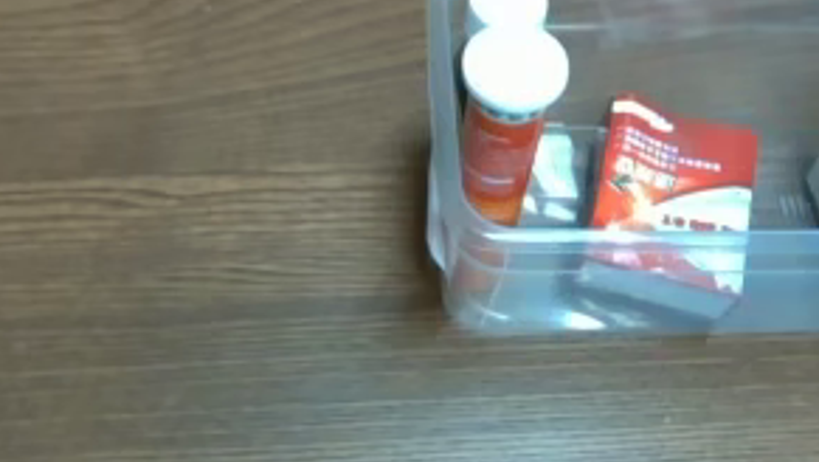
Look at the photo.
If the white cap near 513,63 stays put, which way does the container near 713,35 go to reach it, right or left? -> left
Is the white cap near 513,63 less broad than 0.014 m? Write 1 for yes and 0 for no. -> 0
